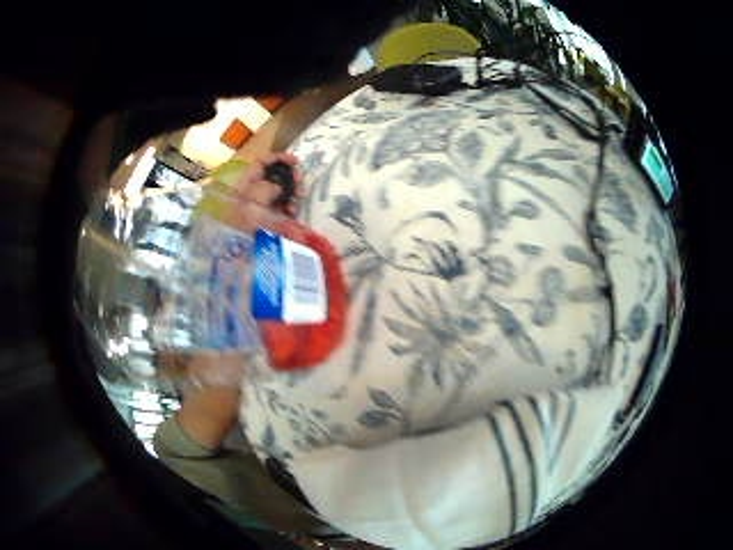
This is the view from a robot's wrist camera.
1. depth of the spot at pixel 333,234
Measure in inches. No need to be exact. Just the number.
7
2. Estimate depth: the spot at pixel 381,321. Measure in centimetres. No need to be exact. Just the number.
13
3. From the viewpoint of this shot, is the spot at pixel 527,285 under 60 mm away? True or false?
false
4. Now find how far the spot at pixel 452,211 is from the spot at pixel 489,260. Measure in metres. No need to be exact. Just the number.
0.05
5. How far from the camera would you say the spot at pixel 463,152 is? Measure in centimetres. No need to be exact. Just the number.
13
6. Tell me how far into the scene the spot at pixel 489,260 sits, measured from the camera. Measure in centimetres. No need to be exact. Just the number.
10
